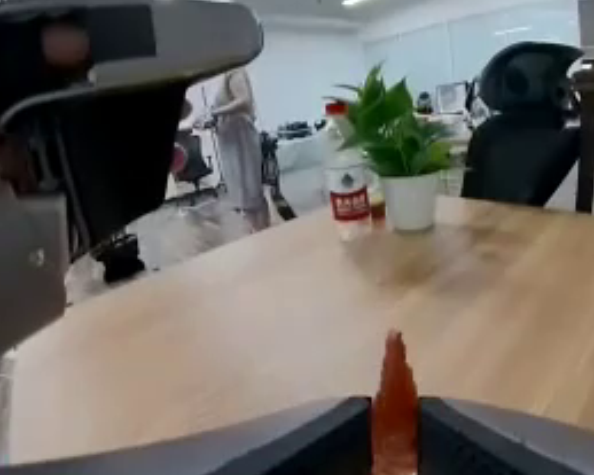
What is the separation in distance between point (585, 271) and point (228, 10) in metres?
0.483

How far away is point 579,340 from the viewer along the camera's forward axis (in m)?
0.257

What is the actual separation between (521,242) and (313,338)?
1.202ft

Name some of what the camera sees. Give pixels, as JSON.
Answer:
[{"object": "shrimp", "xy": [395, 423]}]

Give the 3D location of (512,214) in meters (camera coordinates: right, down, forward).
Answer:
(0.421, -0.046, 0.594)

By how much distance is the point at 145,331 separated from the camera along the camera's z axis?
48.0 cm

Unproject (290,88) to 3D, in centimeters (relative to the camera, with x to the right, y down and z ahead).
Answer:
(-20.5, -272.4, 618.8)

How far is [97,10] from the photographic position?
11.3cm

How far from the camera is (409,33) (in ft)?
18.292

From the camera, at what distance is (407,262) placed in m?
0.502

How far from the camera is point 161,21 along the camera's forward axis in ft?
0.430

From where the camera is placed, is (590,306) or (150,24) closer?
(150,24)

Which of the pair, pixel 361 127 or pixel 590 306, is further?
pixel 361 127

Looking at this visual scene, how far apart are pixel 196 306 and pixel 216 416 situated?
23.1 cm

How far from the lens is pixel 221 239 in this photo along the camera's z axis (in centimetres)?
377.7

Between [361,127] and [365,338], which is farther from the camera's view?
[361,127]

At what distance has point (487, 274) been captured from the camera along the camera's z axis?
0.417m

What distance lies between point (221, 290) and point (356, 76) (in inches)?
267.80
